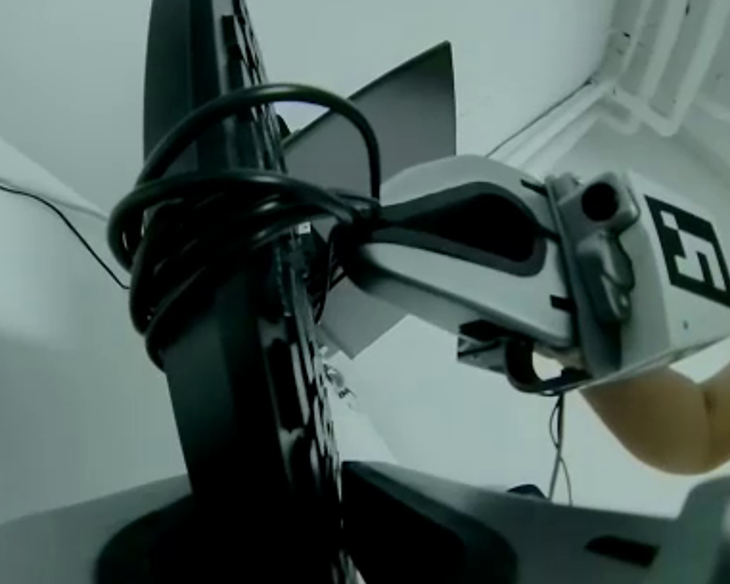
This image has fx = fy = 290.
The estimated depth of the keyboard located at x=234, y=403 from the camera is 50 mm.
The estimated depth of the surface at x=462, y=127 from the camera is 815 mm.
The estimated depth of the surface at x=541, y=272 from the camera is 123 mm.
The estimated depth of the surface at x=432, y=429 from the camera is 1097 mm.
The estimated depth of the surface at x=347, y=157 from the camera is 334 mm.
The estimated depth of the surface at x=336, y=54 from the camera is 426 mm.
